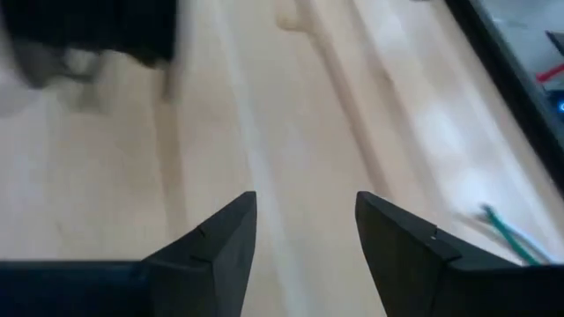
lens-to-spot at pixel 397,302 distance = 0.076 m
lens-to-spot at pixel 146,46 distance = 0.068 m
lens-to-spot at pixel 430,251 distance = 0.062 m
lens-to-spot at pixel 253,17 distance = 0.198 m
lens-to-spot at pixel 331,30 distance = 0.225 m
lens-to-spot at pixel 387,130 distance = 0.201 m
